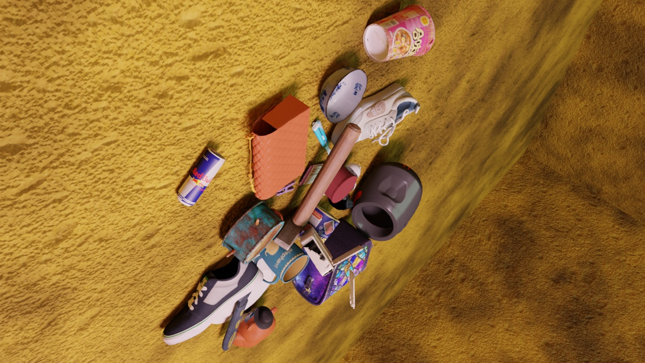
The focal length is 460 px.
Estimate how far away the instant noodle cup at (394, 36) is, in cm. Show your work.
Edge pixels: (366, 53), (433, 22)
True size ≈ 14.0 cm
Size in pixels = √((433 − 366)² + (53 − 22)²) = 74 px
Depth = focal length × true size / size in pixels = 460 × 14.0 / 74 = 87.0 cm
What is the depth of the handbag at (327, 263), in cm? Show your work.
Edge pixels: (351, 224), (351, 307)
True size ≈ 24.0 cm
Size in pixels = 307 − 224 = 83 px
Depth = focal length × true size / size in pixels = 460 × 24.0 / 83 = 133.0 cm
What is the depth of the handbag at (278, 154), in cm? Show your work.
Edge pixels: (282, 100), (273, 196)
True size ≈ 16.8 cm
Size in pixels = √((282 − 273)² + (196 − 100)²) = 96 px
Depth = focal length × true size / size in pixels = 460 × 16.8 / 96 = 80.5 cm
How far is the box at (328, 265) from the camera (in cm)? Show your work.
Edge pixels: (351, 225), (351, 307)
True size ≈ 18.6 cm
Size in pixels = 307 − 225 = 82 px
Depth = focal length × true size / size in pixels = 460 × 18.6 / 82 = 104.3 cm
